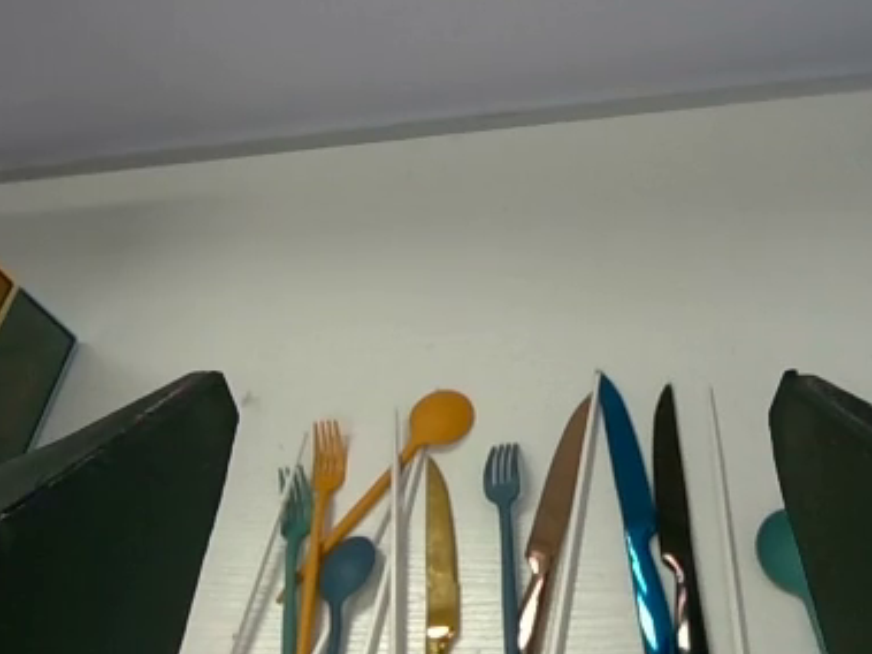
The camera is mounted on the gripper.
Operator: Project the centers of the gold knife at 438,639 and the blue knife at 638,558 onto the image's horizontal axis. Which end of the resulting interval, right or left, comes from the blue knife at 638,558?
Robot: right
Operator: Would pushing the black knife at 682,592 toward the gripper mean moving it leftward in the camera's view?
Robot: yes
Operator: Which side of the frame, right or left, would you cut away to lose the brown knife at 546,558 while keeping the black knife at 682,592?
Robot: left
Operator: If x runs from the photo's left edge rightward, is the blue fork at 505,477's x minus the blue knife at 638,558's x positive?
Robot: no
